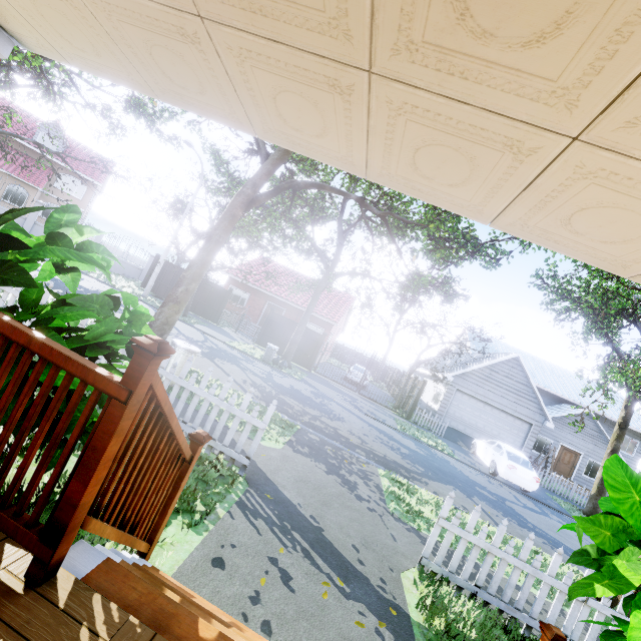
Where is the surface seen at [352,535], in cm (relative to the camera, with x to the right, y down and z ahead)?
(45, 308, 459)

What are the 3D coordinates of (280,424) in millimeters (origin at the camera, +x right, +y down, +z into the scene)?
(-1012, 2651, 8195)

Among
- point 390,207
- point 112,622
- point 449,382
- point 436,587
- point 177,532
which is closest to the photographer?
point 112,622

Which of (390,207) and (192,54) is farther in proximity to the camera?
(390,207)

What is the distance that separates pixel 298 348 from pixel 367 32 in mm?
19431

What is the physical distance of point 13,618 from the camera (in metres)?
1.26

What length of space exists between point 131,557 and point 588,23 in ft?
12.1

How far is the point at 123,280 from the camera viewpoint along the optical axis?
22203 millimetres

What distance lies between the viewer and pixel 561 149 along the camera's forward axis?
1521mm

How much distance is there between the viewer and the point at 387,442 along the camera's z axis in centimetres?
1182

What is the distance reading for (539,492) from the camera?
16.1m

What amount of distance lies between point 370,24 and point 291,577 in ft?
14.1

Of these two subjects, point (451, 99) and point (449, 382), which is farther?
point (449, 382)

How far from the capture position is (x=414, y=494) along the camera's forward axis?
305 inches

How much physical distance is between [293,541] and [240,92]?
451 cm

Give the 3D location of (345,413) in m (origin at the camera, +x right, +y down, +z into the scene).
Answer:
(1.03, 3.89, 13.47)

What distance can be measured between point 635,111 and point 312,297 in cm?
1700

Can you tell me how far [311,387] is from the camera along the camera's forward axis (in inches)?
634

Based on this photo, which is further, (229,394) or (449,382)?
(449,382)

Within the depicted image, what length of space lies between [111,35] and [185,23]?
884 mm

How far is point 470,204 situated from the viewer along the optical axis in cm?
226

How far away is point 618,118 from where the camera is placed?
127cm

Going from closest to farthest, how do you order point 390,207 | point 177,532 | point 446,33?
point 446,33 < point 177,532 < point 390,207
